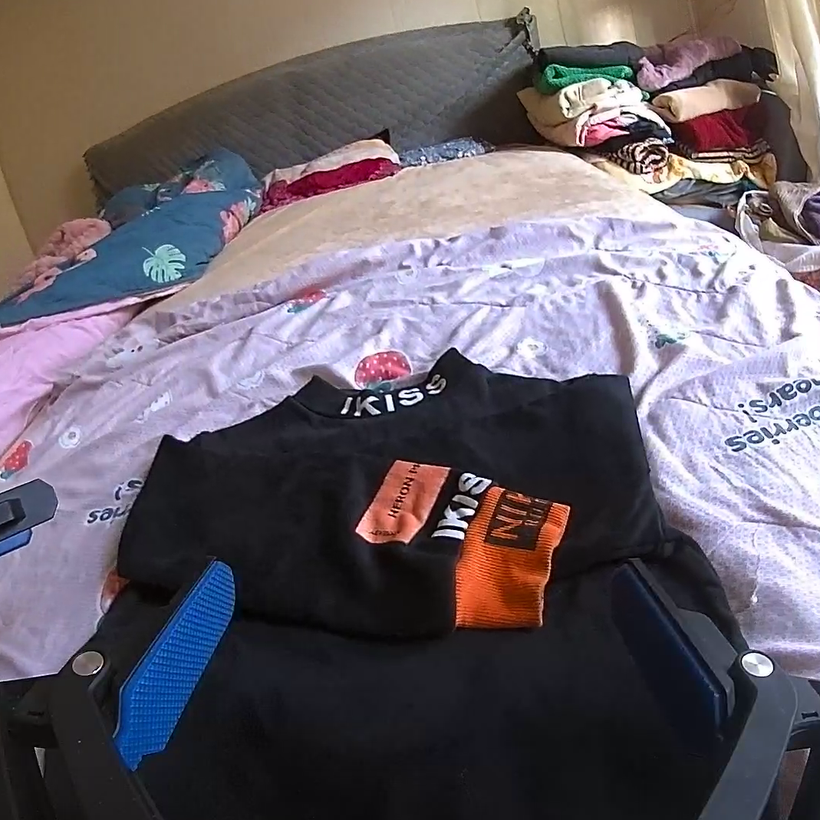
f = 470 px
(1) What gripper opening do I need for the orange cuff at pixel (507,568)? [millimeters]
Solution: The orange cuff at pixel (507,568): about 52 mm.
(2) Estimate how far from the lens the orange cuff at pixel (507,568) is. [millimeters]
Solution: The camera is 251 mm from the orange cuff at pixel (507,568).
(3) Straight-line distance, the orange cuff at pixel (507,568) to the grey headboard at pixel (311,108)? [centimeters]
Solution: 205 cm or so.
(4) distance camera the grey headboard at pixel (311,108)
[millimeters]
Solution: It's roughly 1605 mm from the lens.
